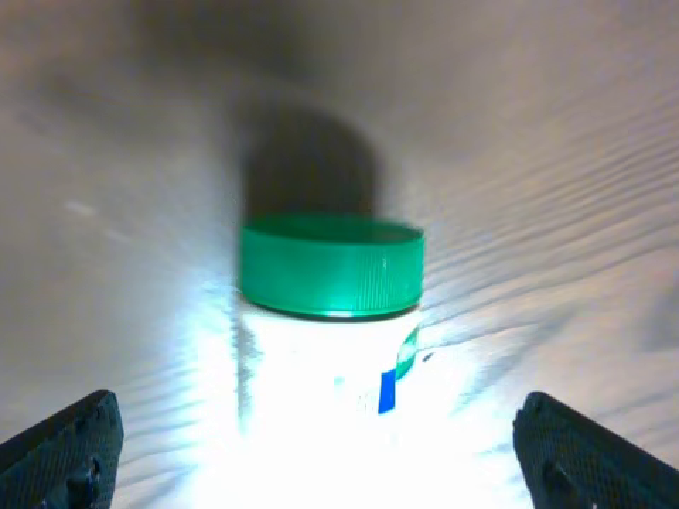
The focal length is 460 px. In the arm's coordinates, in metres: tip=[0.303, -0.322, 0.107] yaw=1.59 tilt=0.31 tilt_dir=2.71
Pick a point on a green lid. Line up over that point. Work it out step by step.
Green lid: pixel (331, 266)
Where the gripper would land: (290, 339)
Offset right in the image: about 0.011 m
Offset up in the image: about 0.023 m
Image right, in the arm's axes = (cos(yaw), sin(yaw)) = (cos(1.59), sin(1.59)) = (-0.019, 1.000)
Image up, in the arm's axes = (-sin(yaw), cos(yaw)) = (-1.000, -0.019)
Move = offset right * image right + offset up * image up = 0.011 * (-0.019, 1.000) + 0.023 * (-1.000, -0.019) = (-0.023, 0.011) m
Goal = tip + move = (0.303, -0.322) + (-0.023, 0.011) = (0.280, -0.311) m
Distance to move = sqrt((-0.023)^2 + 0.011^2) = 0.025 m
Lined up to begin with (within 0.02 m)? 0.025 >= 0.02, so no
